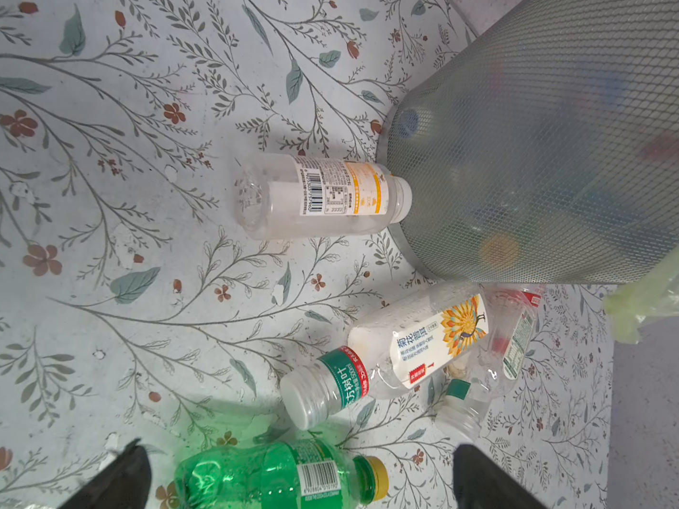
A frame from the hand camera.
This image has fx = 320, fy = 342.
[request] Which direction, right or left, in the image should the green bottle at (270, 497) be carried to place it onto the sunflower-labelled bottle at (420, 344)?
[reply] right
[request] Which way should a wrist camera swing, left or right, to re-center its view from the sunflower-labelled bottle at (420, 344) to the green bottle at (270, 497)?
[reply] left
